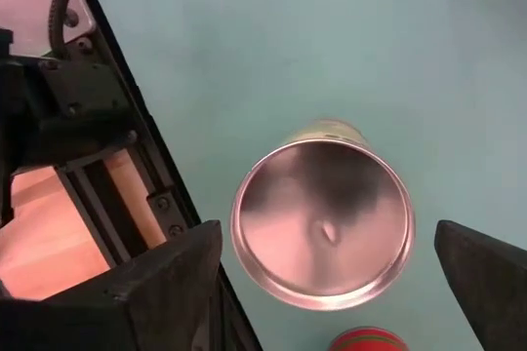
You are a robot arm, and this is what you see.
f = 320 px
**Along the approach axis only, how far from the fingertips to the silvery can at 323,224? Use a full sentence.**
Along the tool axis, the silvery can at 323,224 sits beyond the tool tip by 0.9 cm.

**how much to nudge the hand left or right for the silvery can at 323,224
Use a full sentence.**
Lining my fingers up with the silvery can at 323,224 takes a sideways move of 0.2 cm left.

